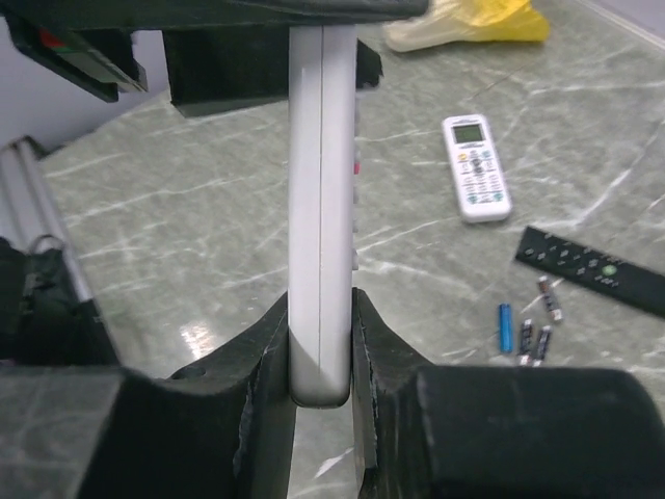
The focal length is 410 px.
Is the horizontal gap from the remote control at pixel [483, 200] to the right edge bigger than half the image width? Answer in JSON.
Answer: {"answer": "no"}
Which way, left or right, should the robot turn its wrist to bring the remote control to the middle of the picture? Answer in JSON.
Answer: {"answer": "right"}
